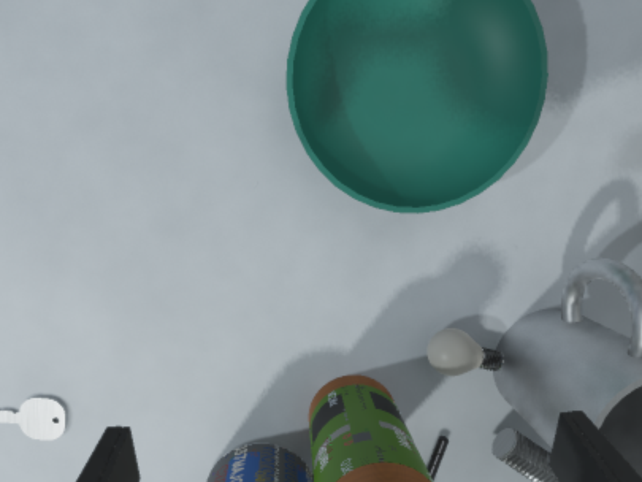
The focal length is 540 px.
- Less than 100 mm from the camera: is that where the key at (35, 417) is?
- Nope
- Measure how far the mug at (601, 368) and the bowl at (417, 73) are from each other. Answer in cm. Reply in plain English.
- Straight-line distance, the mug at (601, 368) to the bowl at (417, 73): 16.5 cm.
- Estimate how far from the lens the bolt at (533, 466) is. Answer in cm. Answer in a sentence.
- Looking through the camera, the bolt at (533, 466) is about 29.2 cm away.
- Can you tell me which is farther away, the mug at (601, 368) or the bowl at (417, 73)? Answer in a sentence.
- Between the mug at (601, 368) and the bowl at (417, 73), the object deeper in the scene is the bowl.
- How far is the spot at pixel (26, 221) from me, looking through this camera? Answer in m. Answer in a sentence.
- Looking through the camera, the spot at pixel (26, 221) is about 0.283 m away.
